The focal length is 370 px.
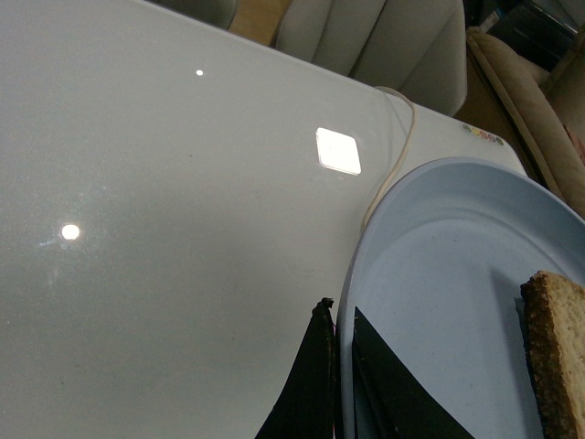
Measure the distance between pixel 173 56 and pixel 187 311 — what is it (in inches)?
14.09

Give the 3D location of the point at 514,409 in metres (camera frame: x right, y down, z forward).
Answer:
(0.077, 0.064, 0.125)

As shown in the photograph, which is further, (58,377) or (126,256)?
(126,256)

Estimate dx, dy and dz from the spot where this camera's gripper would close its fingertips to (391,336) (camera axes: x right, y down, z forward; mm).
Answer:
(23, 15, 16)

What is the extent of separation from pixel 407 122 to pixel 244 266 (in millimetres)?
475

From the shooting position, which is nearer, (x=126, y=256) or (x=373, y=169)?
(x=126, y=256)

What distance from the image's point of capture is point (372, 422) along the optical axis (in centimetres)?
7.0

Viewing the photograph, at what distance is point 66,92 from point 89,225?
16.7 cm

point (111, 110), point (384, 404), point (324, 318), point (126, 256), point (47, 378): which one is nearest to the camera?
point (384, 404)

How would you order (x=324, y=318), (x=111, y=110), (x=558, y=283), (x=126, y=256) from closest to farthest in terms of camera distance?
1. (x=324, y=318)
2. (x=558, y=283)
3. (x=126, y=256)
4. (x=111, y=110)

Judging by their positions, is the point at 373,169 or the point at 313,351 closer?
the point at 313,351

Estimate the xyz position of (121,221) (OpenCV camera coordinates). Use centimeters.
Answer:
(-16.4, -0.3, 34.7)

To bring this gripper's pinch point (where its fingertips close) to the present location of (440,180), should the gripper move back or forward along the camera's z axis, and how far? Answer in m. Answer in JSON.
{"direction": "forward", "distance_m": 0.036}

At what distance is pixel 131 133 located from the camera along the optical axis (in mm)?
403

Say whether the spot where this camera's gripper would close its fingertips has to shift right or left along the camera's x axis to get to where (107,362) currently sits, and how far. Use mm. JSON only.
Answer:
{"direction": "left", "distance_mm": 156}

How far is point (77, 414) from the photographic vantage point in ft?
0.86

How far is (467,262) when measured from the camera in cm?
15.4

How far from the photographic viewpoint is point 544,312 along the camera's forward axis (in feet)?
0.48

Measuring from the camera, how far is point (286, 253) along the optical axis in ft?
1.37

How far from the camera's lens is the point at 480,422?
118 mm

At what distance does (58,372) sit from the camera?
269 millimetres

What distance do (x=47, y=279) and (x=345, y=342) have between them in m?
0.30

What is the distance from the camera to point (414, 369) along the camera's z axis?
11.6 cm

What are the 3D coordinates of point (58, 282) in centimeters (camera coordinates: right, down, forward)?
(-19.3, 4.7, 29.8)

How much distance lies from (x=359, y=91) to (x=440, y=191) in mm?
578

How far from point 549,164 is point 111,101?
4.351 ft

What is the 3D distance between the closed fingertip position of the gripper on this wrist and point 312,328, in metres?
0.02
